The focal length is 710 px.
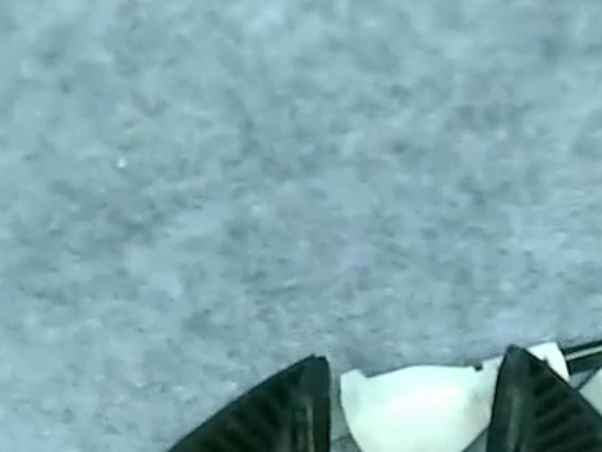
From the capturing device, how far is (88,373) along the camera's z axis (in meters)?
0.162

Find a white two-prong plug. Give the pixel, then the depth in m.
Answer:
(404, 438), 0.146 m

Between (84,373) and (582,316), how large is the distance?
107mm

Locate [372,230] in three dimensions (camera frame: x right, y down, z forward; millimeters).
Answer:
(14, 1, 138)

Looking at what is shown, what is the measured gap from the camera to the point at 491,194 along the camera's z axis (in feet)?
0.433

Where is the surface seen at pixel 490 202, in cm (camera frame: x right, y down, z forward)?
(3.6, -0.5, 13.3)

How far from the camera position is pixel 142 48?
12.8 cm

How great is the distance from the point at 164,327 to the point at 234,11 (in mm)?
67

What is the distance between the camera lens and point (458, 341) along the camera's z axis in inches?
5.82

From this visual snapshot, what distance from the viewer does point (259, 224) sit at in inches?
5.54

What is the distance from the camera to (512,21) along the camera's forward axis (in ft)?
0.387

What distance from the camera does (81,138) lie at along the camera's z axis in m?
0.137

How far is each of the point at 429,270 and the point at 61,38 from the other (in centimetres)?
7.8

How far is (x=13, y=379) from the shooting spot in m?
0.165

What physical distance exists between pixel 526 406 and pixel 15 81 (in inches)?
4.09
